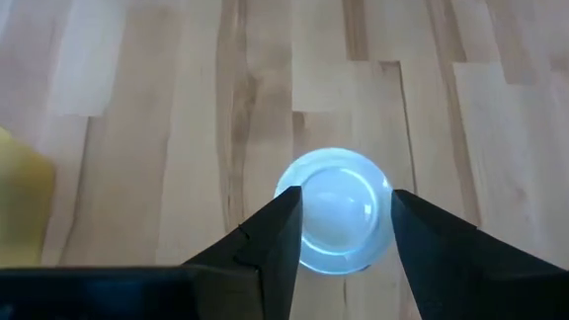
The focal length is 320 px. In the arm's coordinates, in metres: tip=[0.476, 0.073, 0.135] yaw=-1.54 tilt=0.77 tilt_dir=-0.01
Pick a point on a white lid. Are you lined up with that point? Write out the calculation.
White lid: pixel (336, 215)
Where the gripper would land if it went straight down: (346, 205)
Error right in the picture ≈ -0.003 m
Error up in the picture ≈ -0.004 m
Picture right, in the arm's axes = (cos(yaw), sin(yaw)) = (cos(-1.54), sin(-1.54)) = (0.031, -1.000)
Picture up, in the arm's axes = (-sin(yaw), cos(yaw)) = (1.000, 0.031)
Move = error right × picture right + error up × picture up = -0.003 × (0.031, -1.000) + (-0.004) × (1.000, 0.031) = (-0.004, 0.003) m
New position = tip + move = (0.476, 0.073) + (-0.004, 0.003) = (0.472, 0.076) m
Length of the move = √((-0.004)² + 0.003²) = 0.005 m
Lined up (within 0.02 m)? 0.005 < 0.02, so yes
